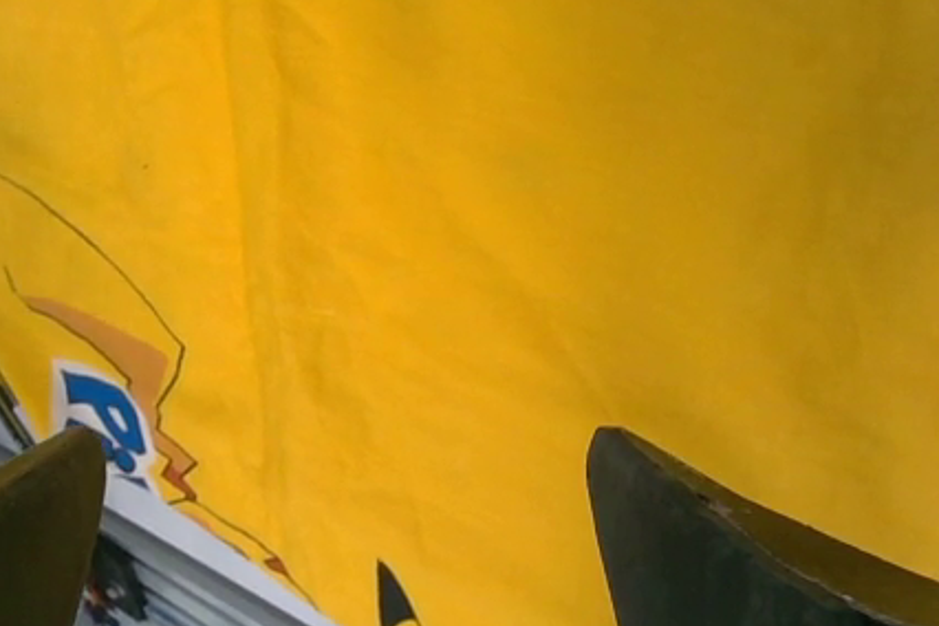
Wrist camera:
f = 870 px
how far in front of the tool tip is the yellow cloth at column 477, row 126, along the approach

Approximately 10 cm.

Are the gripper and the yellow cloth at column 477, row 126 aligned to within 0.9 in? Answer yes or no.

No.

